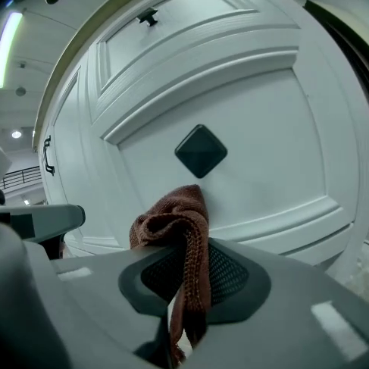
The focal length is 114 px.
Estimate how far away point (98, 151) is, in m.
0.116
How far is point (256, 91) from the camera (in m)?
0.074
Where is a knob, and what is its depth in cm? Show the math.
Location: (200, 151)
Opposite edges: (185, 136), (215, 166)
Size in the image = sqrt((215 - 185)**2 + (166 - 136)**2) = 42 px
True size ~ 3.1 cm
Depth = focal length * true size / size in the image = 114 * 3.1 / 42 = 8.4 cm
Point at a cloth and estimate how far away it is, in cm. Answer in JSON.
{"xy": [181, 236], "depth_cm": 9.5}
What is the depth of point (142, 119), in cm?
9.7
